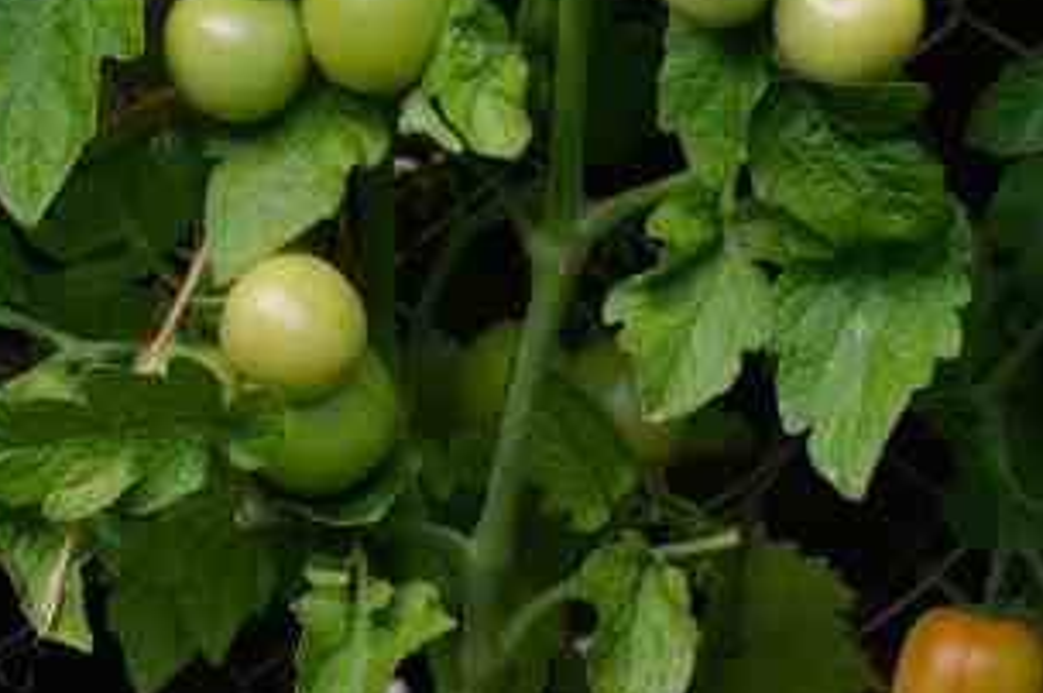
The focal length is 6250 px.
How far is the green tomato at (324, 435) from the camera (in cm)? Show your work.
Edge pixels: (250, 468), (399, 394)
Physical size ≈ 4.8 cm
Size in the image = √((399 - 250)² + (468 - 394)²) = 166 px
Distance from the camera = focal length · physical size / size in the image = 6250 · 4.8 / 166 = 180.7 cm
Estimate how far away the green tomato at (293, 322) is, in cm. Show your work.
Edge pixels: (218, 325), (368, 325)
Physical size ≈ 4.3 cm
Size in the image = 368 - 218 = 150 px
Distance from the camera = focal length · physical size / size in the image = 6250 · 4.3 / 150 = 179.2 cm
